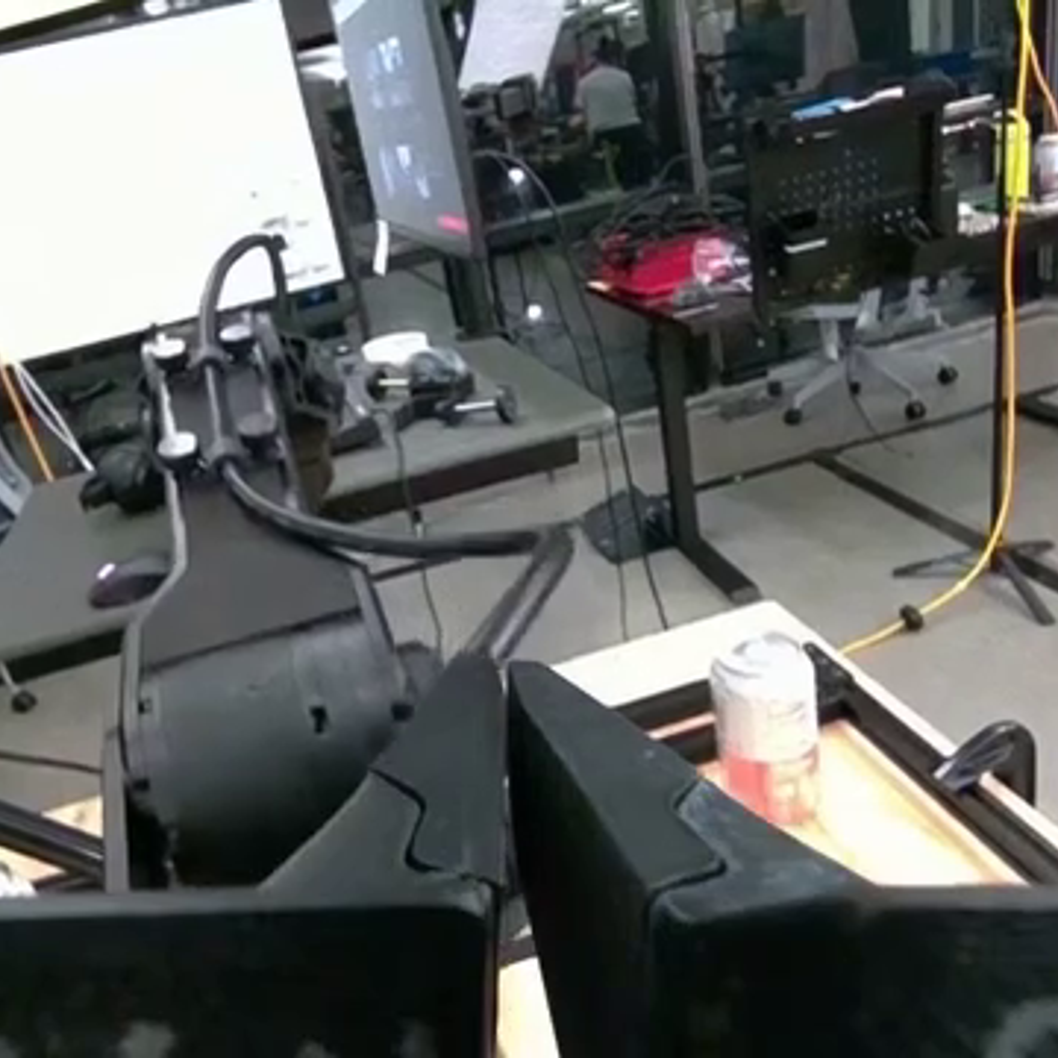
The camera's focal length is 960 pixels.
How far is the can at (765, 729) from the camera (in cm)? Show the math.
Real size ~ 6.3 cm
Edges: (717, 733), (817, 726)
Size in the image = sqrt((817 - 717)**2 + (733 - 726)**2) = 100 px
Distance from the camera = focal length * real size / size in the image = 960 * 6.3 / 100 = 60.5 cm
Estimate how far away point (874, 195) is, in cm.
218.1
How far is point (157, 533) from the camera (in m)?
1.22
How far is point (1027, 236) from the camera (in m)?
2.37
